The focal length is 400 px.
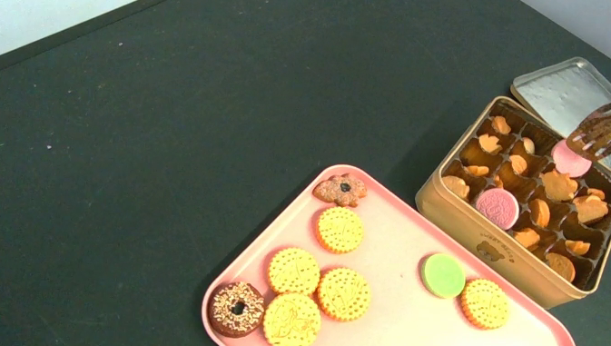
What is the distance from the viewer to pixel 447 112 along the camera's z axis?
51.2 centimetres

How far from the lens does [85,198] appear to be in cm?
36.5

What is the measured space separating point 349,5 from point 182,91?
11.67 inches

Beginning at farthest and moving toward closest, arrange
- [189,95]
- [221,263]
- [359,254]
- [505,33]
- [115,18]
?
[505,33] > [115,18] > [189,95] > [359,254] > [221,263]

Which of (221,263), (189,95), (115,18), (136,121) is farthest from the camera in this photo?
(115,18)

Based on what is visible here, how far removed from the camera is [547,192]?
409mm

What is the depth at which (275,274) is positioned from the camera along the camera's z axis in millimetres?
344

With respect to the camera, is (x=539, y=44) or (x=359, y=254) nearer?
(x=359, y=254)

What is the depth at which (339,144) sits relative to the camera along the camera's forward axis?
0.45m

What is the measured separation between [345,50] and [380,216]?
0.25m

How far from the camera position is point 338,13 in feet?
1.90

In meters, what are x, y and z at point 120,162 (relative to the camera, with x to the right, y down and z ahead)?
(-0.178, -0.010, 0.390)

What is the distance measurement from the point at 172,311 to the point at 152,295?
2.2 cm

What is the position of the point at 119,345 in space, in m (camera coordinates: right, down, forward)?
(-0.143, 0.133, 0.308)

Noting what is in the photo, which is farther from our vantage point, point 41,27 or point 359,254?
point 41,27

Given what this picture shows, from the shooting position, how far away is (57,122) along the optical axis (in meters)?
0.40

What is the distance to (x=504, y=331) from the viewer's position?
36.2 cm

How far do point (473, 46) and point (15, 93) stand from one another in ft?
1.95

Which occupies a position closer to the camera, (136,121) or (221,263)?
(221,263)

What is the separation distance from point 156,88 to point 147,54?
0.180 feet

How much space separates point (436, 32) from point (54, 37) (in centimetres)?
51.0

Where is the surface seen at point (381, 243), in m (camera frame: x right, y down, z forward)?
(0.076, 0.070, 0.388)

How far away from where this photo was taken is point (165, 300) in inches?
13.00
